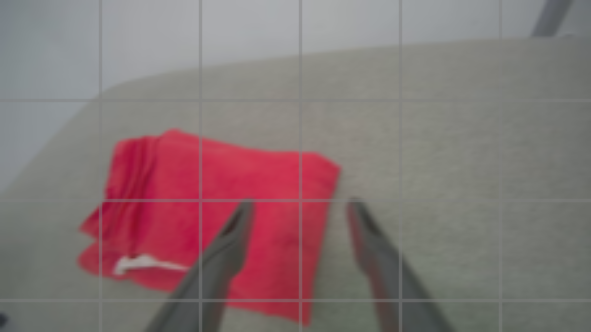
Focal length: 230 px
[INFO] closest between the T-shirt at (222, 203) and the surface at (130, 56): the T-shirt at (222, 203)
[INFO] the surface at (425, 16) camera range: 43.6cm
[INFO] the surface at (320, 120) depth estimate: 26.0cm
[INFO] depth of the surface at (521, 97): 21.6cm
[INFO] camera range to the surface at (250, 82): 36.0cm
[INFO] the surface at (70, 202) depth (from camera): 30.9cm
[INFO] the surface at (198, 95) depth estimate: 37.6cm
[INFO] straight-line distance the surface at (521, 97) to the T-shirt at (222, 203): 30.4cm
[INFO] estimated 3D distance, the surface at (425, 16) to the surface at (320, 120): 37.7cm
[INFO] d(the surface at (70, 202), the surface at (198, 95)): 24.0cm
